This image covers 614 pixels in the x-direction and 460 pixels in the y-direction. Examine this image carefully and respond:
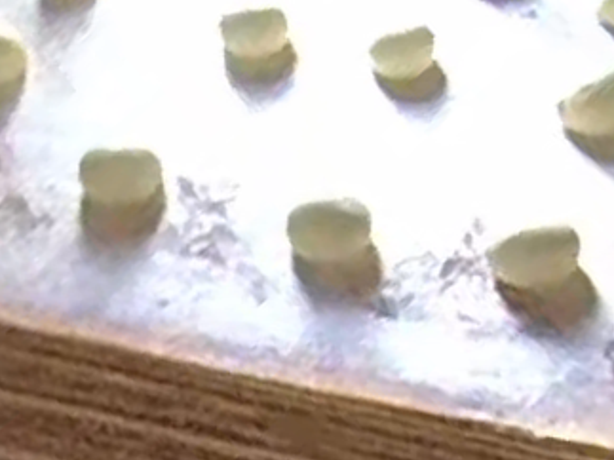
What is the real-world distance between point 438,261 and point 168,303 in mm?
104

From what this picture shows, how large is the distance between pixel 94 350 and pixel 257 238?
0.254 ft

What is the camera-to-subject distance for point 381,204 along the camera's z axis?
0.531 meters

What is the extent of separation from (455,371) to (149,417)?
0.128 metres

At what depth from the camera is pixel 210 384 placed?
499 mm

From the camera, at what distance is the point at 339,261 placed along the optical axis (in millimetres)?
512

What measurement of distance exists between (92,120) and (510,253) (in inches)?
7.88

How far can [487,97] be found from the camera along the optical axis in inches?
22.65

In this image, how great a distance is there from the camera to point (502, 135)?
0.558m

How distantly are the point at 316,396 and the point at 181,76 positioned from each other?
0.185 metres

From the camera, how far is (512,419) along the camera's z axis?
0.459m

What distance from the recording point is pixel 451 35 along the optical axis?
0.604m

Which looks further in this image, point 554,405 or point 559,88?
point 559,88

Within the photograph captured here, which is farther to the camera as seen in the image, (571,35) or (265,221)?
(571,35)

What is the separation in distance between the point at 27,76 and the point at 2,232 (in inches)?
3.72

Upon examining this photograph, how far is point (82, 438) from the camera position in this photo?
55.0 centimetres

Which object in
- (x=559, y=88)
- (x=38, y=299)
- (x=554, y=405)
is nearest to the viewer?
(x=554, y=405)

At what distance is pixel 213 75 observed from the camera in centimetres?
60.0

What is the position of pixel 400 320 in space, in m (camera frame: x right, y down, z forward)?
(0.034, 0.033, 0.492)

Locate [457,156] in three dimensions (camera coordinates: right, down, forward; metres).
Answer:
(0.062, -0.031, 0.552)

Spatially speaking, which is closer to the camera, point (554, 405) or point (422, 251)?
point (554, 405)

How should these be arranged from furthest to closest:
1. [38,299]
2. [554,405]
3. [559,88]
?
[559,88], [38,299], [554,405]

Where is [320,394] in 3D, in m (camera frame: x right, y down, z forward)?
(0.005, 0.059, 0.481)
